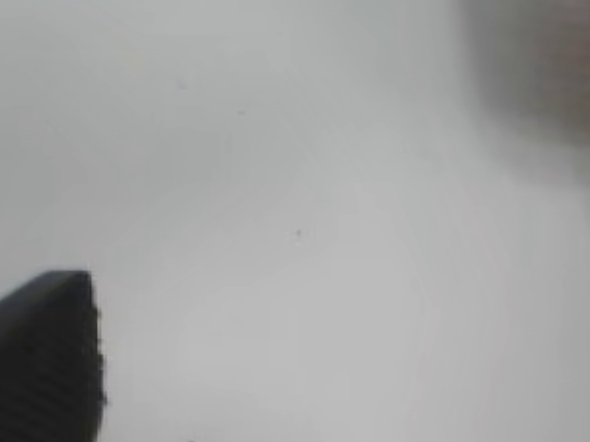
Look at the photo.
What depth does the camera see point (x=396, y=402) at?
0.370 metres
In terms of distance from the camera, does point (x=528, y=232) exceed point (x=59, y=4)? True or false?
false
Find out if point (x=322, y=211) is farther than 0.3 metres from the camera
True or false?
true
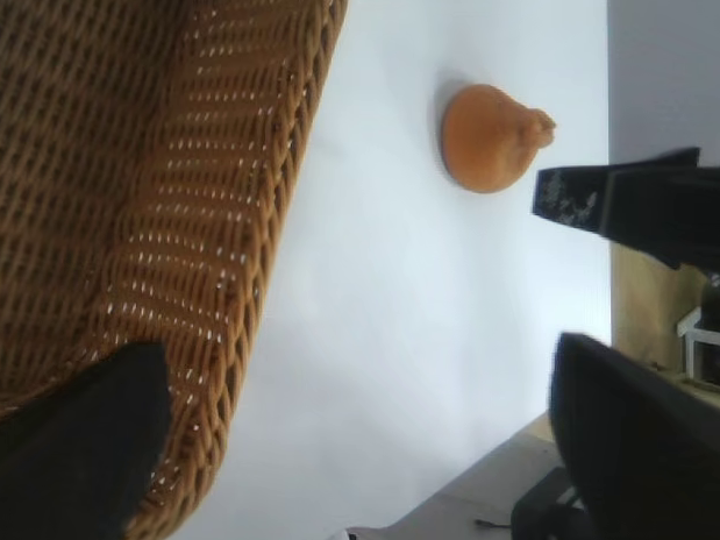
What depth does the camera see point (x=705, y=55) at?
0.698 metres
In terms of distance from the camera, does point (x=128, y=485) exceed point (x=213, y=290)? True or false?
false
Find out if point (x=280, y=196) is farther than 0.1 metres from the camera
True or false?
true
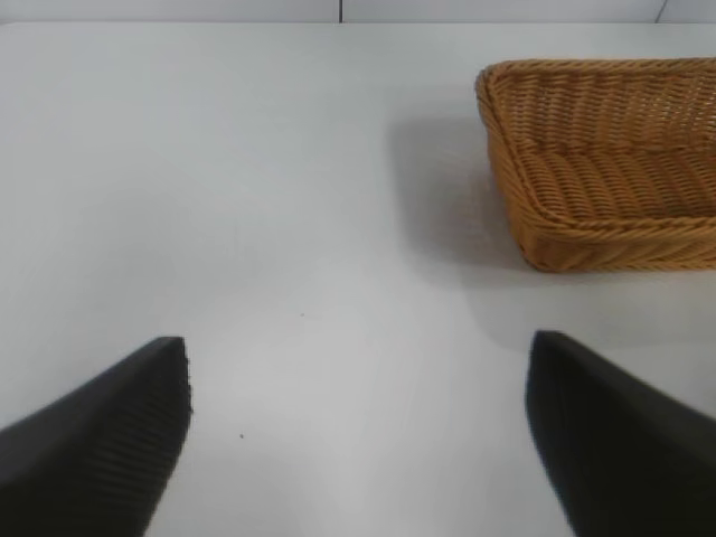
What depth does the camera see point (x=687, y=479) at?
0.070 metres
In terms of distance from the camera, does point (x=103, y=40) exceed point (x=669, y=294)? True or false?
true
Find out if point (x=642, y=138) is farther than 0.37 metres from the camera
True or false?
true
